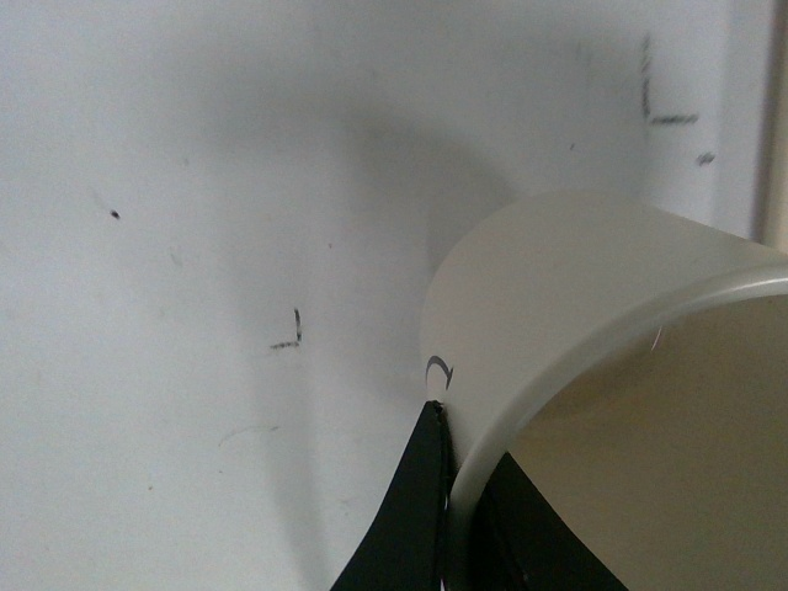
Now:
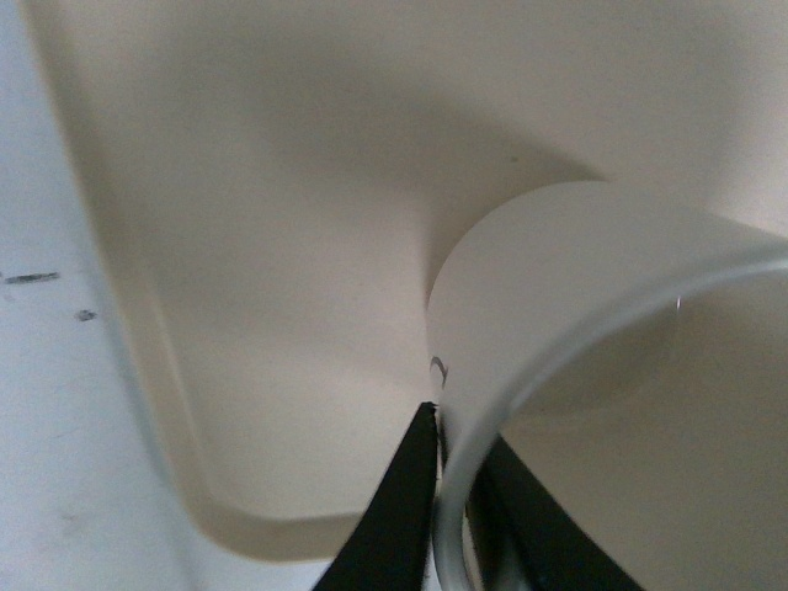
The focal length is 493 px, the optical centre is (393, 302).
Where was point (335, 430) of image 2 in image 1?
out of view
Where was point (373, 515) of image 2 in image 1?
on the gripper
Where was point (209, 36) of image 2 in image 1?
out of view
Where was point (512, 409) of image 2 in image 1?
moved
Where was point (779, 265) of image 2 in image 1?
moved
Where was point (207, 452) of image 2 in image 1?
out of view
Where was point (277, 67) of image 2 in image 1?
out of view
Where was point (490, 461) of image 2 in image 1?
on the gripper
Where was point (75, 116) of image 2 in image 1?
out of view
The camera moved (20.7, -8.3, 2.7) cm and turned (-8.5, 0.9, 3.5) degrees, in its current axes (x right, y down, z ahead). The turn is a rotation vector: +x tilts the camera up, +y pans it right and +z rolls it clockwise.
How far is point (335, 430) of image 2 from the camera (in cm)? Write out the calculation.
In image 1: out of view, so can't triangulate
Estimated depth: about 15.0 cm
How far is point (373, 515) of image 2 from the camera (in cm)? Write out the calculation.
In image 1: it moves with the camera, so can't triangulate
Estimated depth: about 6.9 cm
